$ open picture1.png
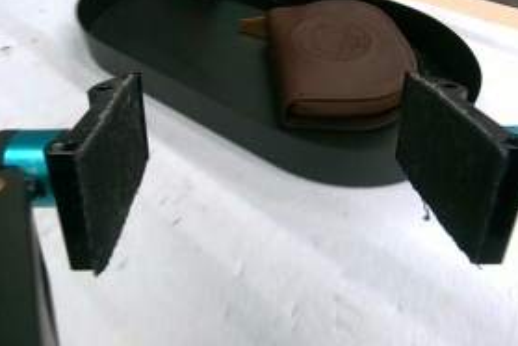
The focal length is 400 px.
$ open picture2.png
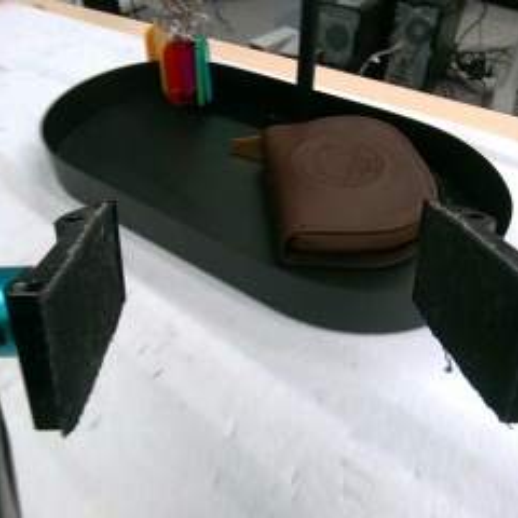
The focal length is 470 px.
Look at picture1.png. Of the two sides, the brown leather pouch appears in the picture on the right.
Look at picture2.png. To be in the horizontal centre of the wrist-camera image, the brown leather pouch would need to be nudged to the left.
